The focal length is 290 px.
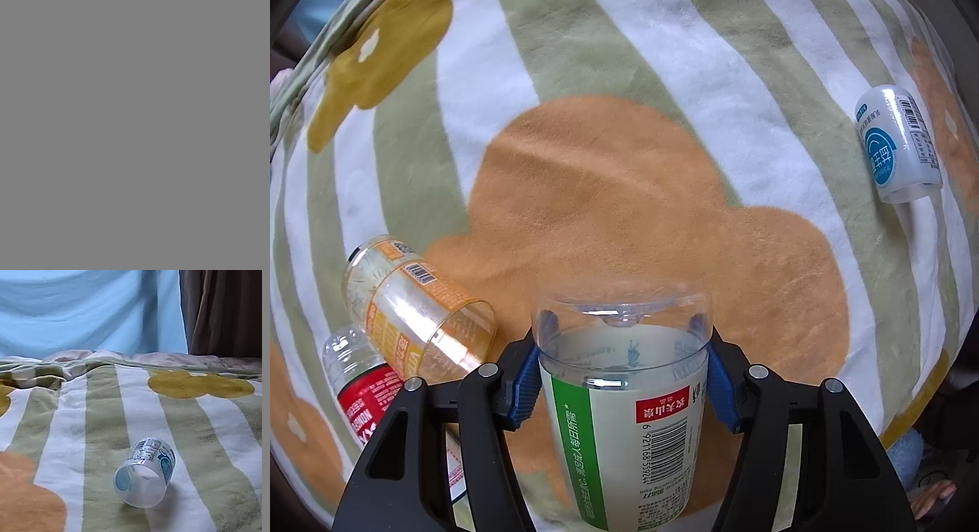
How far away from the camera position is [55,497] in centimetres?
32.3

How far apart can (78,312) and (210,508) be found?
1033 millimetres

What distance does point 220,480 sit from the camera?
0.352 meters

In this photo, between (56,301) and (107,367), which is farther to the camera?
(56,301)

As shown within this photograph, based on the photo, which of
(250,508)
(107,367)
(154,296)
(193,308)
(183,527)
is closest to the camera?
(183,527)

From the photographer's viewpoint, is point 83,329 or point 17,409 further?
point 83,329

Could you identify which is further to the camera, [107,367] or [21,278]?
[21,278]

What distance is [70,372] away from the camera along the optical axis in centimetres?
74.0

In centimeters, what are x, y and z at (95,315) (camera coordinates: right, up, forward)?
(-13.8, 36.5, 116.8)

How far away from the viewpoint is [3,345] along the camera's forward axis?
1149 millimetres

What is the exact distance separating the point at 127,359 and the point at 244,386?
43.6 cm

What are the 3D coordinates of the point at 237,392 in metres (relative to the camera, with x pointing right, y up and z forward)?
(0.224, 0.024, 0.573)

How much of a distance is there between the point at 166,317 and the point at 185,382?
678mm

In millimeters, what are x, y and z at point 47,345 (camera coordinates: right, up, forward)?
(-345, 247, 1174)

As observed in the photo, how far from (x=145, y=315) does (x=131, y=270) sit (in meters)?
0.209

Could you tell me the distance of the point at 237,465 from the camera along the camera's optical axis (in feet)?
1.255

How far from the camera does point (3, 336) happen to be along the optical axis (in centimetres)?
113.6

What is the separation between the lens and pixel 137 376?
65.5cm

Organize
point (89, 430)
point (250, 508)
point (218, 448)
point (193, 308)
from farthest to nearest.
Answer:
point (193, 308) → point (89, 430) → point (218, 448) → point (250, 508)

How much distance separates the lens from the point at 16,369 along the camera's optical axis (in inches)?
27.48

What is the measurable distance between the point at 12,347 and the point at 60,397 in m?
0.661

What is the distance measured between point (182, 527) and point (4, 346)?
1129 millimetres

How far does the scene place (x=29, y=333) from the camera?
1149 millimetres
